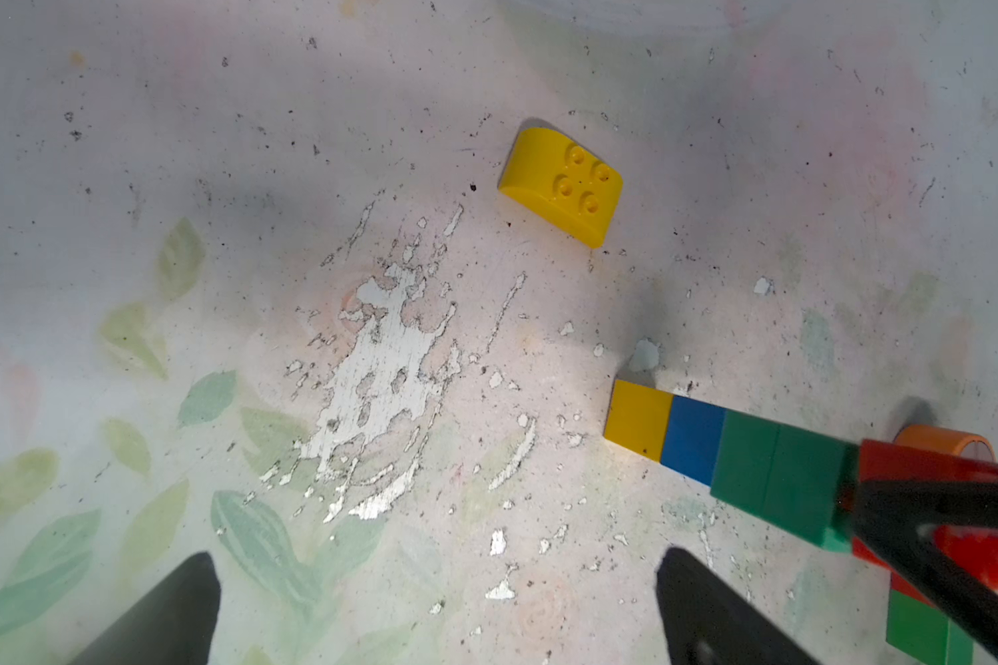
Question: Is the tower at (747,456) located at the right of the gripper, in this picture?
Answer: Yes.

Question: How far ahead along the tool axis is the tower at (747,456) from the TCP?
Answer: 5.8 cm.

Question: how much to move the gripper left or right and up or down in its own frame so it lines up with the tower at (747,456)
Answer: Right: 11.1 cm, then down: 3.0 cm.

